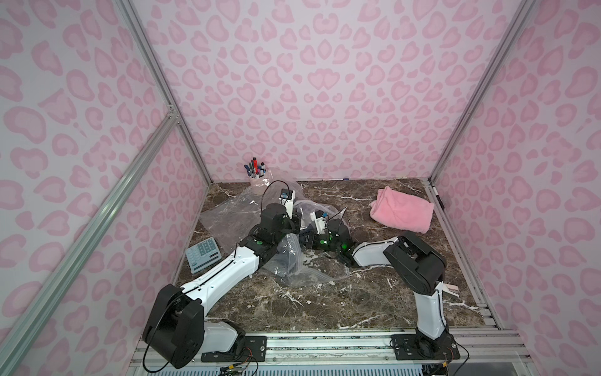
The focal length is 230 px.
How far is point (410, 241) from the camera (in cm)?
56.8
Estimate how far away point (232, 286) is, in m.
0.525
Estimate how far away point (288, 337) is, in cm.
78.3
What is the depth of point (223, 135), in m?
1.067
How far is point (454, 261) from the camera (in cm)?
94.2
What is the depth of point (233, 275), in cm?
51.3
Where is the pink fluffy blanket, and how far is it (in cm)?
(396, 209), 106.2 cm
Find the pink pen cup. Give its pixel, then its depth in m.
(259, 185), 1.093 m
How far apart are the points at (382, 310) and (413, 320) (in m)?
0.107
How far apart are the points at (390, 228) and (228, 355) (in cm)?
76.7
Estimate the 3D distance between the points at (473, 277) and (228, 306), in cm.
95.4
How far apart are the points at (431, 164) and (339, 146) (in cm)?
49.9
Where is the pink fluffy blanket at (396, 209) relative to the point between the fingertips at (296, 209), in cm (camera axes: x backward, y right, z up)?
-22.1, 44.0, -1.0
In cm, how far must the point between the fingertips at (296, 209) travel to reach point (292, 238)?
10.6
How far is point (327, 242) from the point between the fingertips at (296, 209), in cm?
16.0
